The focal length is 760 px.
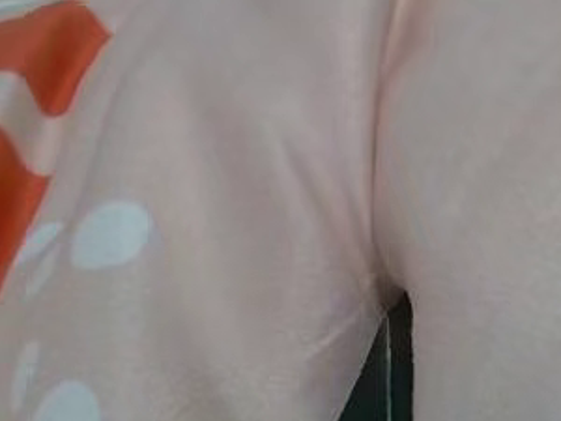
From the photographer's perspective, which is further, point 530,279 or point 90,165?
point 90,165

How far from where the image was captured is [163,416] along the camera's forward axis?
92 mm

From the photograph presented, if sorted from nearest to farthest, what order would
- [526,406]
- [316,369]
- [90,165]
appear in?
[526,406] → [316,369] → [90,165]

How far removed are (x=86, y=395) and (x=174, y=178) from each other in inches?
1.34

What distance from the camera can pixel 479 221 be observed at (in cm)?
8.2

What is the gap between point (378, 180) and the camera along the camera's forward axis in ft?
0.341

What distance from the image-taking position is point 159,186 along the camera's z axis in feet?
0.380

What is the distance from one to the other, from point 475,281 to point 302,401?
0.026 metres

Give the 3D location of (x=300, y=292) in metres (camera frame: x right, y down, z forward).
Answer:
(0.003, 0.010, 0.099)

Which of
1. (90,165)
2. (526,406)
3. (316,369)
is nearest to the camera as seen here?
(526,406)

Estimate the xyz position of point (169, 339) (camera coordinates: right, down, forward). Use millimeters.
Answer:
(-14, 16, 99)

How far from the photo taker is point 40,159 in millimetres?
161

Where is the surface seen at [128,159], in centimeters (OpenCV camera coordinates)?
(-2.3, -0.8, 12.1)

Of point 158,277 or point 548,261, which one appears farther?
point 158,277

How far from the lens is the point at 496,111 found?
0.098m

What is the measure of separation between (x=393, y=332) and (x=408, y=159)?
0.030m

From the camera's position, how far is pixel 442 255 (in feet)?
0.269

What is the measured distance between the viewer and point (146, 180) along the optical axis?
0.117 m

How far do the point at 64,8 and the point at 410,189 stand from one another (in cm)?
11.7

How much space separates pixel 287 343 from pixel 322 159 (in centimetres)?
2.9

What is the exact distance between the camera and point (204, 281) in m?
0.104

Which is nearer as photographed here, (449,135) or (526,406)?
(526,406)
